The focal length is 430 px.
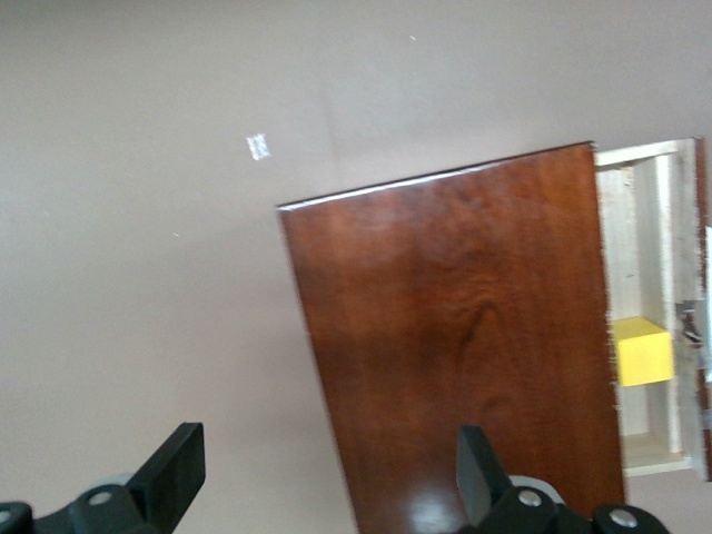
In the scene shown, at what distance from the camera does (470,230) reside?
349 mm

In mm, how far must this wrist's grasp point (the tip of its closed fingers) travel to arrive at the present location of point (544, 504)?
84

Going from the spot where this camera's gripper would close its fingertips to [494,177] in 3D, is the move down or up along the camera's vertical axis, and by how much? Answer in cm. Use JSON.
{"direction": "up", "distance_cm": 13.7}

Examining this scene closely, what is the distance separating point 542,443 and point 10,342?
723 millimetres

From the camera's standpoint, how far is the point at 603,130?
20.46 inches

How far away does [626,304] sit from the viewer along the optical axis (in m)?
0.442

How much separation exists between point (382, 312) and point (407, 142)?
260 millimetres

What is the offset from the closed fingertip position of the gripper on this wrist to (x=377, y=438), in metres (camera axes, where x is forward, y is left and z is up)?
(0.231, -0.027, -0.091)

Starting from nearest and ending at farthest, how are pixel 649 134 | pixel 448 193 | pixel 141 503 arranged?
pixel 141 503 → pixel 448 193 → pixel 649 134

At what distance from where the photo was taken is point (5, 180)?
0.577m

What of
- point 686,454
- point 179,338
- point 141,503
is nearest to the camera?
point 141,503

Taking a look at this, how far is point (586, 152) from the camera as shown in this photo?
331mm

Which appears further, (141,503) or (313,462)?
(313,462)

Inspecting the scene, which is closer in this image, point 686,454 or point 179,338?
point 686,454

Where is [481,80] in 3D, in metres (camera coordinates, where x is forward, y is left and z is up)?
(0.515, -0.146, 0.230)

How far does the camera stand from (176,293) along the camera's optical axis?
23.51 inches

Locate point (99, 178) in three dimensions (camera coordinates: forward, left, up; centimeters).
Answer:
(56.8, 34.5, 12.4)

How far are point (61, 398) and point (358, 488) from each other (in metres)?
0.508

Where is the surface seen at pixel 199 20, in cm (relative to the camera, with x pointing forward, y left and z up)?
(51.8, 19.4, 30.5)

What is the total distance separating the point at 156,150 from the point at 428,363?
17.31 inches

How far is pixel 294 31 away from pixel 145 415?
1.884 ft

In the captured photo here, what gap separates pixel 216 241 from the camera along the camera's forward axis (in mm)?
578

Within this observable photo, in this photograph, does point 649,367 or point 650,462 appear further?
point 650,462

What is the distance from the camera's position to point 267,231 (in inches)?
22.48

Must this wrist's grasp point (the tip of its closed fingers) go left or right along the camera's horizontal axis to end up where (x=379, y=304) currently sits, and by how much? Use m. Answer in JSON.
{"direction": "right", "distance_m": 0.028}

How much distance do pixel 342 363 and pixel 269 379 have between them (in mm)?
272

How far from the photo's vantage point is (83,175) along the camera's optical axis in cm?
56.9
